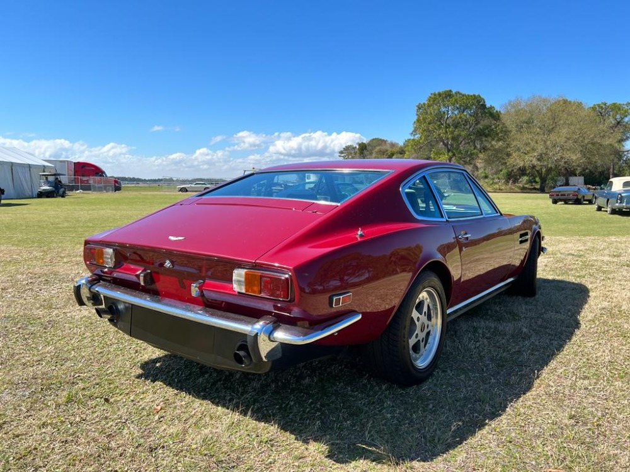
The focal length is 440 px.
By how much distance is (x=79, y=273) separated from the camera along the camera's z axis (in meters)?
5.63

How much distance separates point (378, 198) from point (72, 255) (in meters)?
5.96

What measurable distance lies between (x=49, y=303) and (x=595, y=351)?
4.79 m

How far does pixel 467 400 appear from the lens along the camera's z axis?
259 cm

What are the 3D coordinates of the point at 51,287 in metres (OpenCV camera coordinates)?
(-2.92, 0.58, 4.93)

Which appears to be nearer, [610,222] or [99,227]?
[99,227]

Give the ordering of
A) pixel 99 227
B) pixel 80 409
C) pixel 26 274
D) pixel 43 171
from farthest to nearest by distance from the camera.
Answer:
pixel 43 171 > pixel 99 227 > pixel 26 274 > pixel 80 409

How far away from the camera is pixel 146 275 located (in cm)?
249

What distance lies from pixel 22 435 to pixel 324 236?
1810 mm

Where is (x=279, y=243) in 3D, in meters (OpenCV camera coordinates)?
(-0.18, 0.04, 2.20)

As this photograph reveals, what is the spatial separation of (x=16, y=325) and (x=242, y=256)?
9.14ft

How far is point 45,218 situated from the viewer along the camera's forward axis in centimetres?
1379

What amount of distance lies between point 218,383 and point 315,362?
27.0 inches

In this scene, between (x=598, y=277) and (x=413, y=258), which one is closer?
(x=413, y=258)

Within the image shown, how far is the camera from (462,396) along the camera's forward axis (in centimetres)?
263

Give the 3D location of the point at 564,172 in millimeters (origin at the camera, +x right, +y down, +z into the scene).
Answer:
(26442, -6702, 47094)

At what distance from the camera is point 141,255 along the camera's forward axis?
2527mm

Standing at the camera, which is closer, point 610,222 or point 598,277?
point 598,277

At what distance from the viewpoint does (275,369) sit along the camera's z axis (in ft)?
6.87

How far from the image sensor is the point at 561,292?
4855mm

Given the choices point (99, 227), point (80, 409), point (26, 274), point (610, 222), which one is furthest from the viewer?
point (610, 222)

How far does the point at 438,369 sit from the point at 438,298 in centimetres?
50

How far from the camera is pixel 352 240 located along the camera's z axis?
2289 millimetres
